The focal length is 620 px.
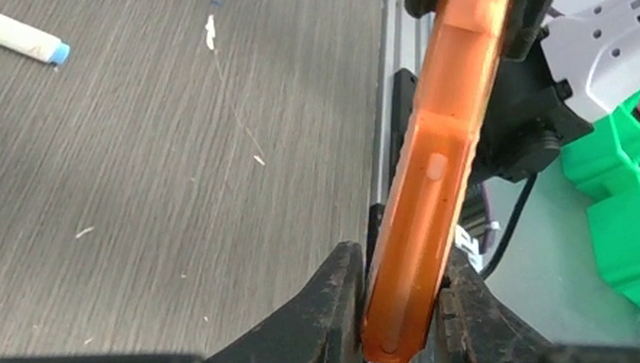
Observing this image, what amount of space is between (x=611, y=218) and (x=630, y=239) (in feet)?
0.128

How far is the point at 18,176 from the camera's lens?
0.284 metres

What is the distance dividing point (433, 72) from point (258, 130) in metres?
0.304

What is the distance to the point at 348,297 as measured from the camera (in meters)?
0.105

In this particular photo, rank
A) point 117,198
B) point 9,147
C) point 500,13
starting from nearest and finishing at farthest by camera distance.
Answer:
point 500,13, point 9,147, point 117,198

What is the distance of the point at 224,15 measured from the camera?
427mm

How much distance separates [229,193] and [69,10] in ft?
0.411

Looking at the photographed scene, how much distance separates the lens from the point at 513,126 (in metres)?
0.407

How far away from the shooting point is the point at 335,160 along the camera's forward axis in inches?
17.53

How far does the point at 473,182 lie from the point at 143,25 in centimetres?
25.9

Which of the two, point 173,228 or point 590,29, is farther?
point 590,29

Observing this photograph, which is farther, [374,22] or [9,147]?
[374,22]

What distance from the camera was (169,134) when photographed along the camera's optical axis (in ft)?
1.153

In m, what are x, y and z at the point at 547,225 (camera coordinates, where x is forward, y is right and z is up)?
(0.651, 0.247, -0.048)

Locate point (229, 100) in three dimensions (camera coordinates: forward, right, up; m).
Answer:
(0.396, -0.054, 0.050)

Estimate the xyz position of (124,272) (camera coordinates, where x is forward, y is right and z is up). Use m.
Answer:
(0.298, -0.087, -0.042)

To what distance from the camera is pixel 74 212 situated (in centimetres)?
29.5

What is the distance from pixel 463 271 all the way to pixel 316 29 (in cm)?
41.3

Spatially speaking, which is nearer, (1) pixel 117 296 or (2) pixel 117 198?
(1) pixel 117 296

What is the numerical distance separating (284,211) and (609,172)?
49.5cm

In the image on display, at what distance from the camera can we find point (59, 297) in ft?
0.898

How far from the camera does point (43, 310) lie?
268 millimetres

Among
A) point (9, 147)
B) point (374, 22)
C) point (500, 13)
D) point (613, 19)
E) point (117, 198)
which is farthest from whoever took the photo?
point (374, 22)
